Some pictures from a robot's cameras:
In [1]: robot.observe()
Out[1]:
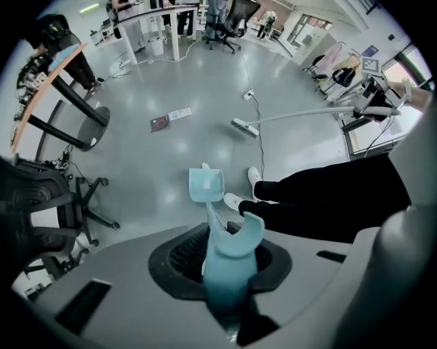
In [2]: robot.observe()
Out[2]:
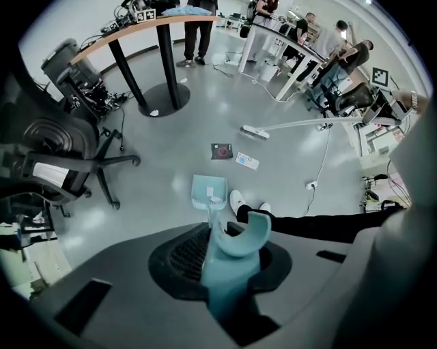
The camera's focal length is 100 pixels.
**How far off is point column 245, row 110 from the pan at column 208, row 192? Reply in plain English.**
Between the pan at column 208, row 192 and point column 245, row 110, the distance is 95.5 centimeters.

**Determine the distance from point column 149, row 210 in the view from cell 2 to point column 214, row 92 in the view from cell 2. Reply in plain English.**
From point column 149, row 210 in the view from cell 2 to point column 214, row 92 in the view from cell 2 it is 134.6 centimeters.

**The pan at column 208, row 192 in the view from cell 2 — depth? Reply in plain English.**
The distance from the camera to the pan at column 208, row 192 in the view from cell 2 is 74.7 centimeters.

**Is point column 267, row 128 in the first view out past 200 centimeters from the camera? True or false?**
False.

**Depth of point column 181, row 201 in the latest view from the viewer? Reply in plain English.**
Point column 181, row 201 in the latest view appears at a camera distance of 72.7 centimeters.

